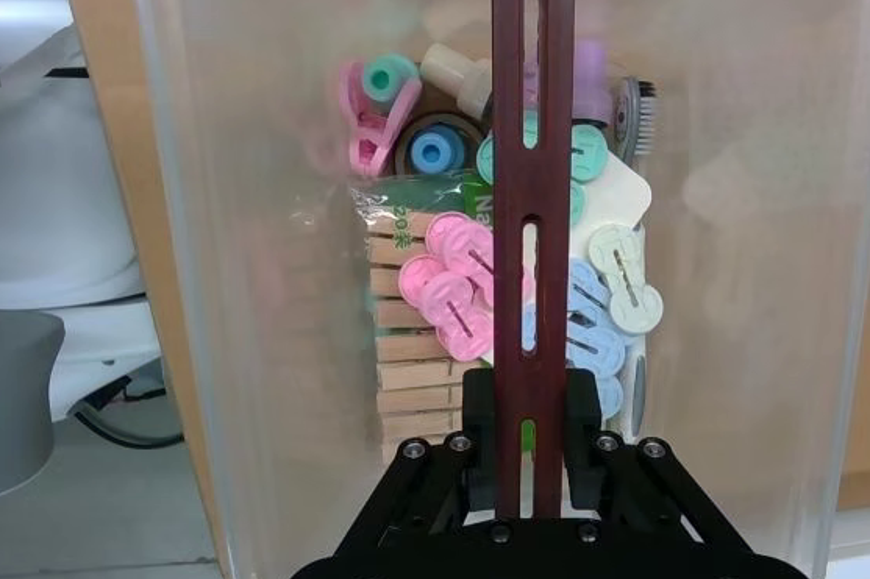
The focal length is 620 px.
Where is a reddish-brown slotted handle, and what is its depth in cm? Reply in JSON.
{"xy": [531, 175], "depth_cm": 15.2}
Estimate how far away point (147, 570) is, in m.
0.94
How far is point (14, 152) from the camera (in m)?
0.40
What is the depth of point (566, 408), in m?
0.16
